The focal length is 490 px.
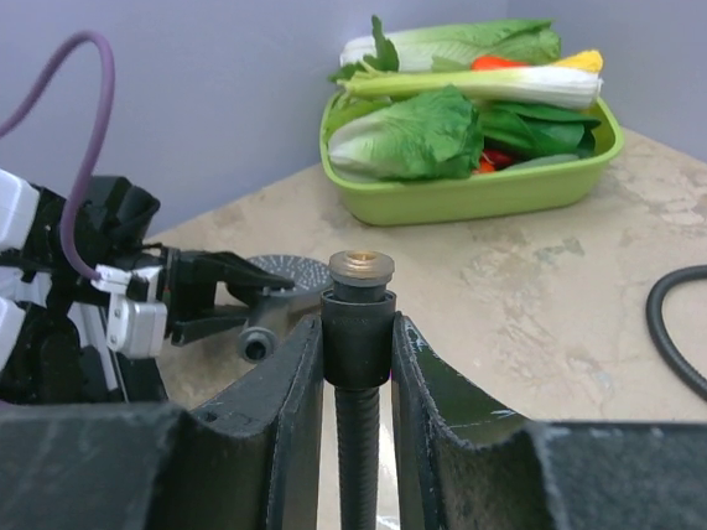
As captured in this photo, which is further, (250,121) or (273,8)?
(250,121)

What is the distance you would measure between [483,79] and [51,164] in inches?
20.81

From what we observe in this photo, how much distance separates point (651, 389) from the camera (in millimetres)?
412

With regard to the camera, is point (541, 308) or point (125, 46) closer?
point (541, 308)

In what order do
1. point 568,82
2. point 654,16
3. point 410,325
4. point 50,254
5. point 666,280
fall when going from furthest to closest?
point 654,16 → point 568,82 → point 666,280 → point 50,254 → point 410,325

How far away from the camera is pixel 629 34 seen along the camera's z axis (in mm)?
635

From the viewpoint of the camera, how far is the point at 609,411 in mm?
404

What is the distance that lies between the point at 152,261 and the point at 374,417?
1.117 feet

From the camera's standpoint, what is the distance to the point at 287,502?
0.072 m

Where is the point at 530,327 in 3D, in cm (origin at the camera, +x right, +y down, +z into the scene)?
(17.4, 6.2, 47.5)

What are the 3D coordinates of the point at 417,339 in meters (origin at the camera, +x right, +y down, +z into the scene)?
(0.016, 0.018, 0.119)

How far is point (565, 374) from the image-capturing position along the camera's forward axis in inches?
17.07

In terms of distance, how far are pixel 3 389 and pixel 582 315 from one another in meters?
0.496

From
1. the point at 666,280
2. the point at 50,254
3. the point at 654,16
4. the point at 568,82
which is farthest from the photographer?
the point at 654,16

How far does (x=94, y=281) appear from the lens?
1.158 ft

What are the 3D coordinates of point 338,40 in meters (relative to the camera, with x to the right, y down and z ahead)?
(-0.021, -0.318, 0.689)

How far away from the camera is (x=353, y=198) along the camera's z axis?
0.573 m

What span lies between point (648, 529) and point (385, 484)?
39.5 cm

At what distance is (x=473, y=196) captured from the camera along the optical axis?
0.552m

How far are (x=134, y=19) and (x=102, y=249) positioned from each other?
298mm

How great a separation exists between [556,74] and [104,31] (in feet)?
1.687

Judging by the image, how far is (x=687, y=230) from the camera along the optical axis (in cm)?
53.3

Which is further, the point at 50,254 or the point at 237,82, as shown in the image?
the point at 237,82
